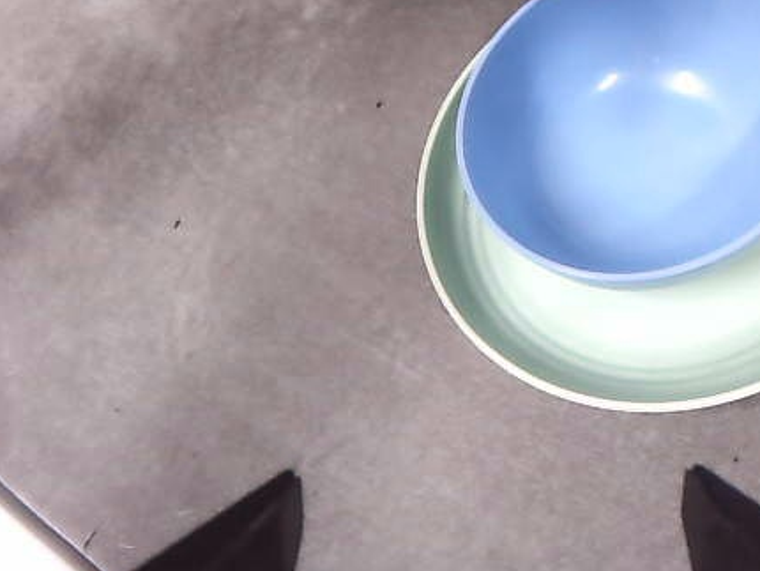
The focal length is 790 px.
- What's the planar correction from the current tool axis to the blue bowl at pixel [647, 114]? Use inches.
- Aligning the claw with the blue bowl at pixel [647, 114] in the gripper's frame takes 2.7 inches right and 0.9 inches up.
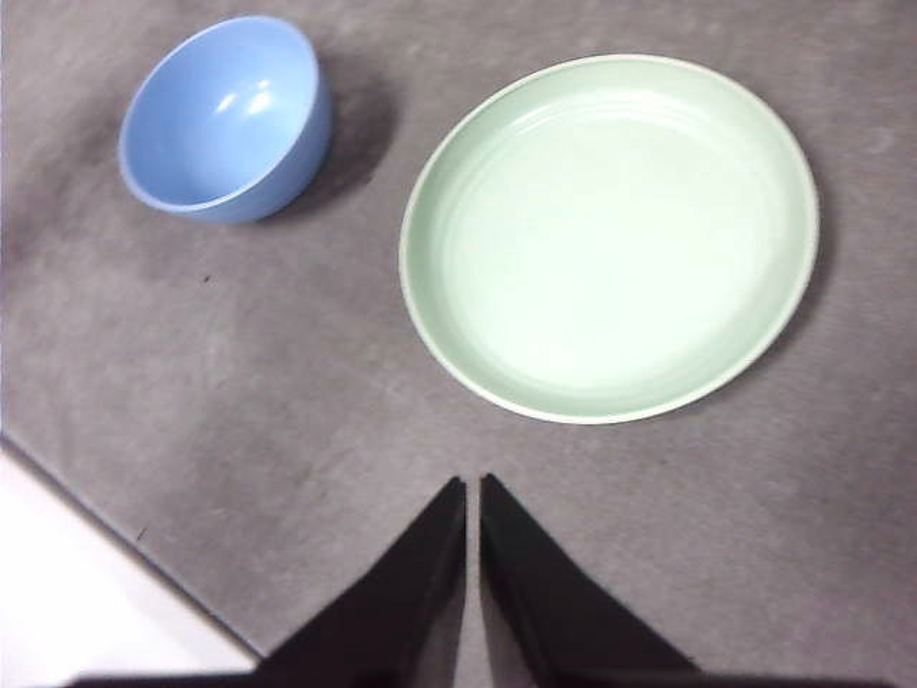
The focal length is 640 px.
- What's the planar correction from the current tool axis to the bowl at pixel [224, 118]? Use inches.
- Aligning the claw with the bowl at pixel [224, 118] in the gripper's frame takes 6.5 inches left and 2.1 inches up.
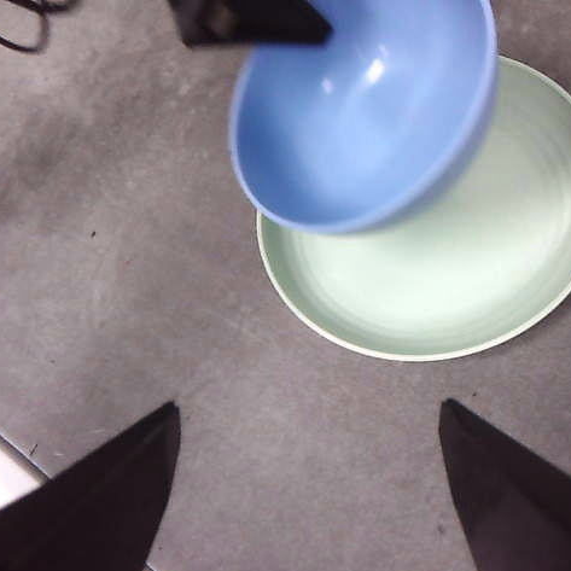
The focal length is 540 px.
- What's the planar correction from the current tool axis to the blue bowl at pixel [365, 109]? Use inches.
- Aligning the claw with the blue bowl at pixel [365, 109] in the gripper's frame takes 1.2 inches right and 2.2 inches up.
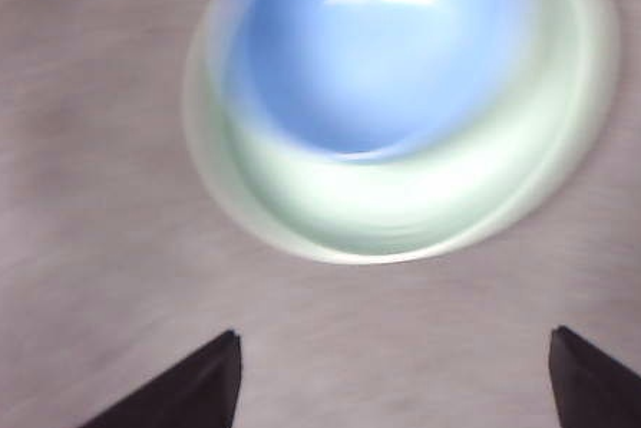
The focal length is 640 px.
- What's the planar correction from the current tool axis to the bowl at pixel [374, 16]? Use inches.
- Aligning the claw with the bowl at pixel [374, 16] in the gripper's frame takes 0.4 inches left and 1.4 inches up.
